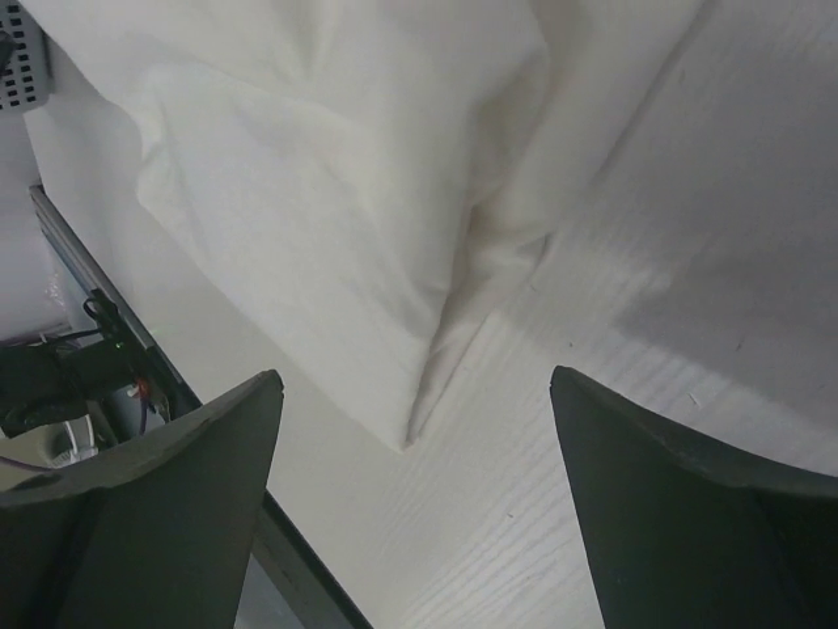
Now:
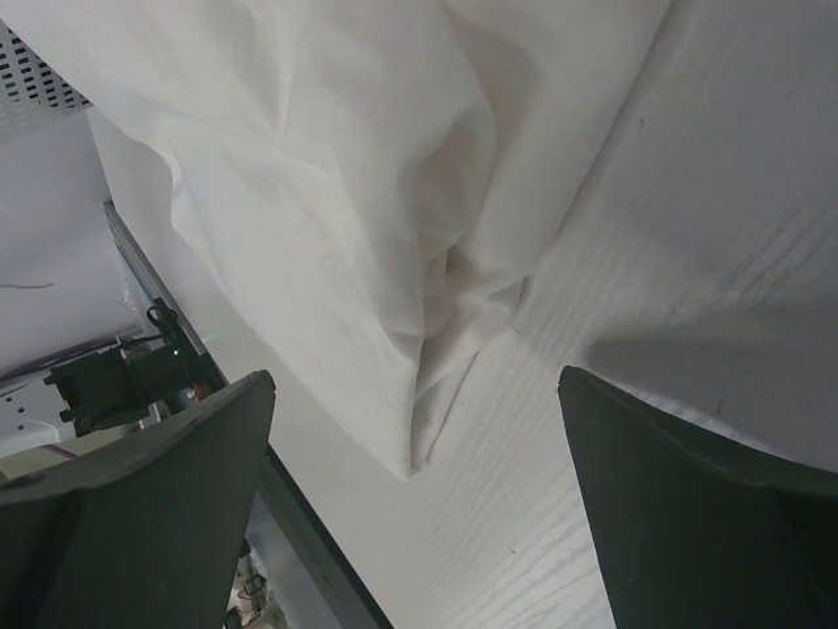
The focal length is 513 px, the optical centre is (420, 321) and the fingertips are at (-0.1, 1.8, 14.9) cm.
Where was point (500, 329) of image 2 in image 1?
[517, 287]
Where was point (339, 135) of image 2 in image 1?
[393, 77]
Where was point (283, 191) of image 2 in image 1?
[301, 148]
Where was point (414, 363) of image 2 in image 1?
[435, 321]
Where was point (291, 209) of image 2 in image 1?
[307, 166]
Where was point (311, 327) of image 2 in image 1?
[315, 293]
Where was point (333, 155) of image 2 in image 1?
[380, 101]
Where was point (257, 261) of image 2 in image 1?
[254, 227]
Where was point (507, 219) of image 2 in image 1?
[543, 170]
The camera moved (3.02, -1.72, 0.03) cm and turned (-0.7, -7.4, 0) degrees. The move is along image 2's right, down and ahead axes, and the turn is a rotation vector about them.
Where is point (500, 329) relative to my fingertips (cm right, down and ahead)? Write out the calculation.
In image 1: (517, 287)
Lens distortion: small
Without the rotation = (517, 287) rotated by (0.7, 7.4, 0) degrees = (588, 279)
Disparity in x = 588 - 500 = 88 px
Pixels from centre = 588 - 420 = 168 px
Depth = (focal length · move right - pixels from centre · move ahead) / disparity = (513 · 3.02 - 168 · 0.03) / 88 = (1549.26 - 5.04) / 88 = 1544.22 / 88 = 17.5 cm
Right of the camera = (x - centre x) · depth / focal length = (500 - 420) · 17.5 / 513 = 2.7 cm
Down from the camera = (y - centre y) · depth / focal length = (329 - 321) · 17.5 / 513 = 0.3 cm
From the fingertips = (right, down, depth) - fingertips = (2.7, 0.3, 17.5) - (-0.1, 1.8, 14.9) = (2.8, -1.5, 2.6) cm
Between the fingers? no
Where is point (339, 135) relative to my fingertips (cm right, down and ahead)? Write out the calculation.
In image 1: (393, 77)
Lens distortion: small
Without the rotation = (393, 77) rotated by (0.7, 7.4, 0) degrees = (459, 69)
Disparity in x = 459 - 339 = 120 px
Pixels from centre = 459 - 420 = 39 px
Depth = (focal length · move right - pixels from centre · move ahead) / disparity = (513 · 3.02 - 39 · 0.03) / 120 = (1549.26 - 1.17) / 120 = 1548.09 / 120 = 12.9 cm
Right of the camera = (x - centre x) · depth / focal length = (339 - 420) · 12.9 / 513 = -2.0 cm
Down from the camera = (y - centre y) · depth / focal length = (135 - 321) · 12.9 / 513 = -4.7 cm
From the fingertips = (right, down, depth) - fingertips = (-2.0, -4.7, 12.9) - (-0.1, 1.8, 14.9) = (-1.9, -6.5, -2.0) cm
Between the fingers? no
